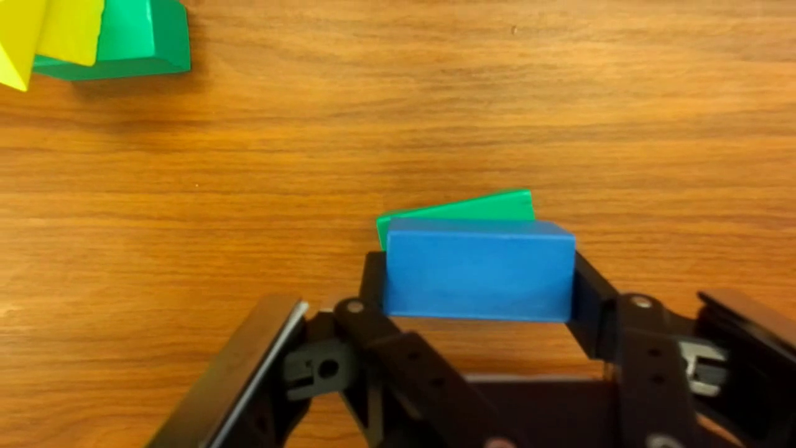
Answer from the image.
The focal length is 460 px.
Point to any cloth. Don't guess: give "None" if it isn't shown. None
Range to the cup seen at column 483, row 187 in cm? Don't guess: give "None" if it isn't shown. None
Find a toy block and give the pixel. Don't guess: give "None" if it isn't shown. column 479, row 270
